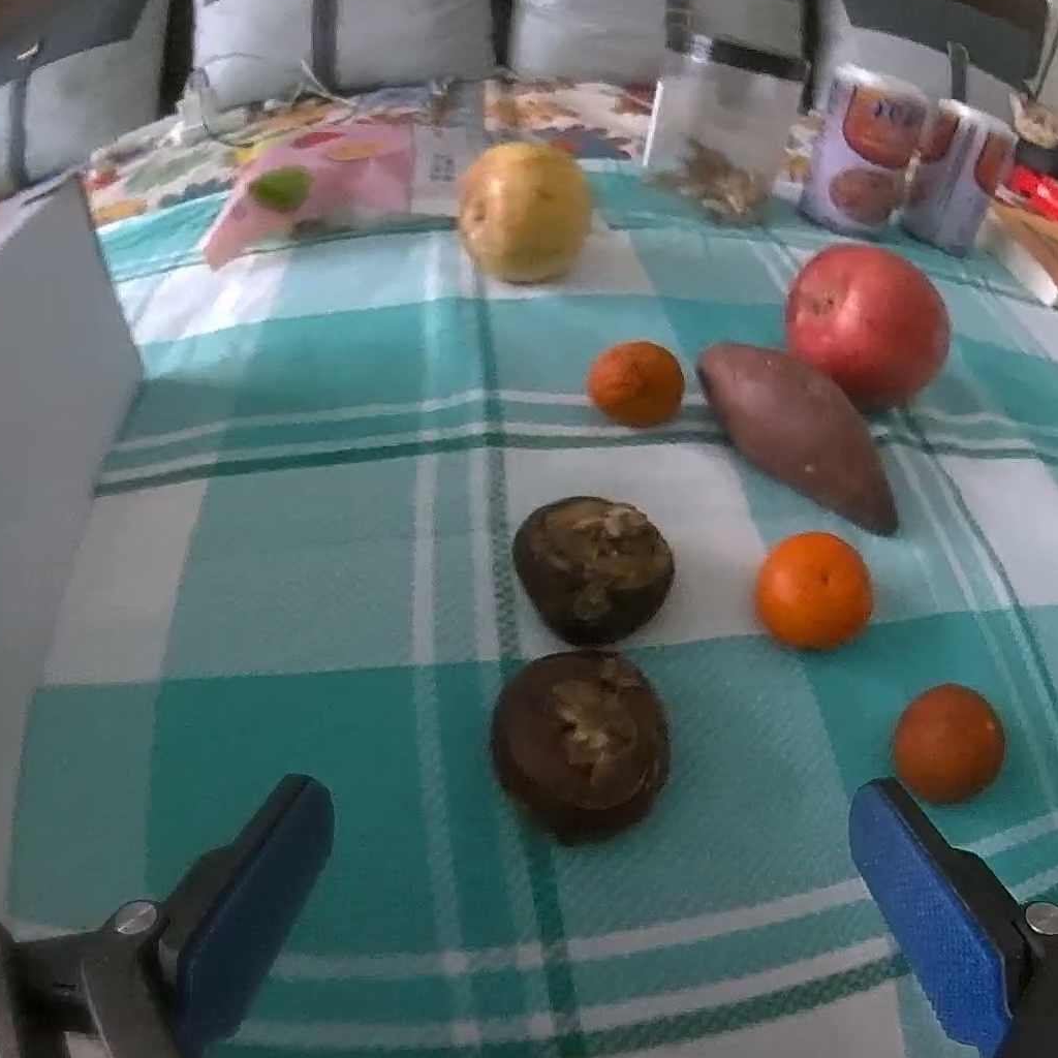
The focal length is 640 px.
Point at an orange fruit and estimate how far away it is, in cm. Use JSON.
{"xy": [813, 595], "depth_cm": 15.7}
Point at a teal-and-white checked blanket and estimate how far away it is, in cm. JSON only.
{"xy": [663, 1044], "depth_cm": 11.4}
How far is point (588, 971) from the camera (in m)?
0.123
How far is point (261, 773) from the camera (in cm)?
13.7
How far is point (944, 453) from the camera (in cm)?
23.0
